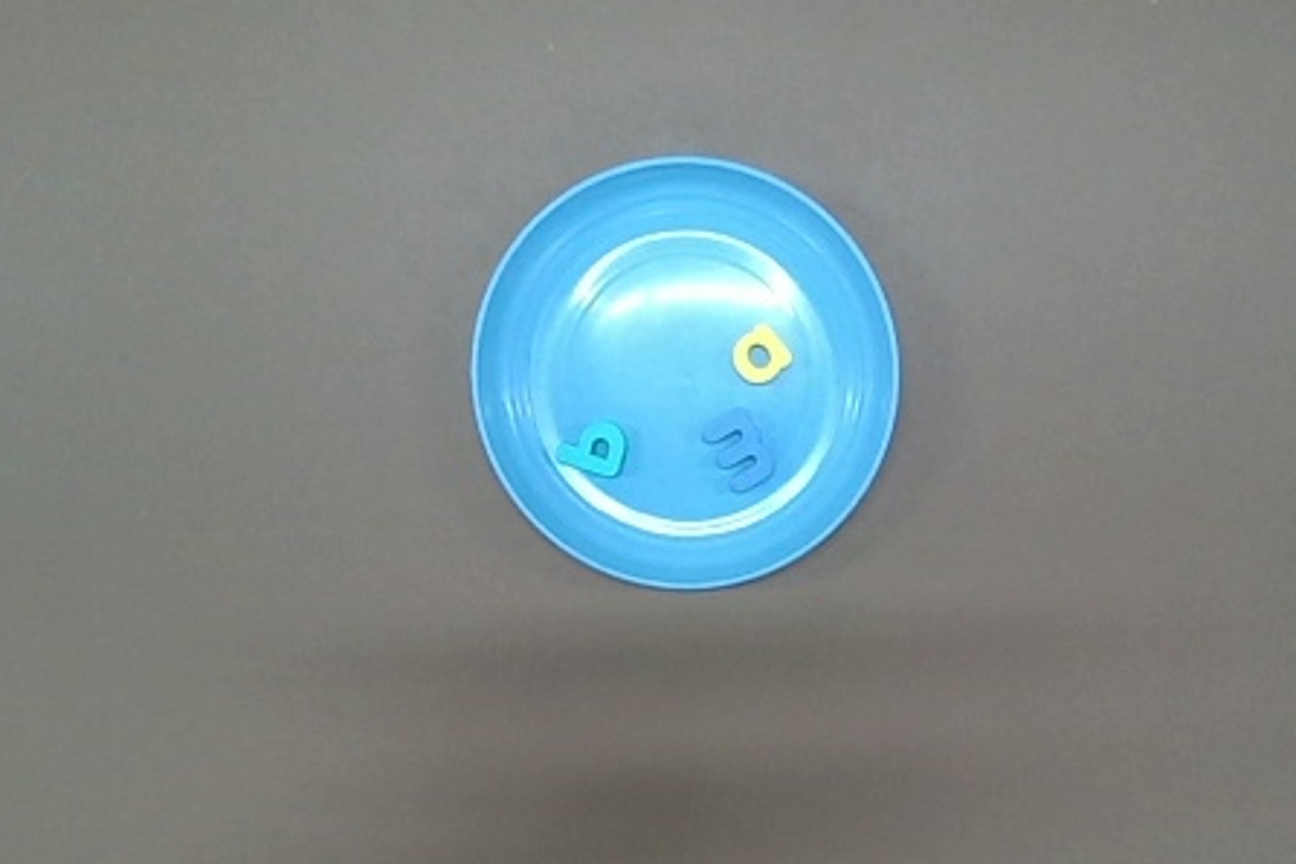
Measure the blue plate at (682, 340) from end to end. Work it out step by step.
Real size ≈ 19.7 cm
Edges: (685, 160), (685, 587)
Size in the image = 587 - 160 = 427 px
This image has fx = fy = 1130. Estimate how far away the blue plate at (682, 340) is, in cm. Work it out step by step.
Depth = focal length × real size / size in the image = 1130 × 19.7 / 427 = 52.1 cm
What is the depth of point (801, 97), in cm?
52.6
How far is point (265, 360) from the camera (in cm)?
53.9
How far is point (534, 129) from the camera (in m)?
0.525
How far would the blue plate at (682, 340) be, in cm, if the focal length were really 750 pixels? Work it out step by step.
Depth = focal length × real size / size in the image = 750 × 19.7 / 427 = 34.6 cm
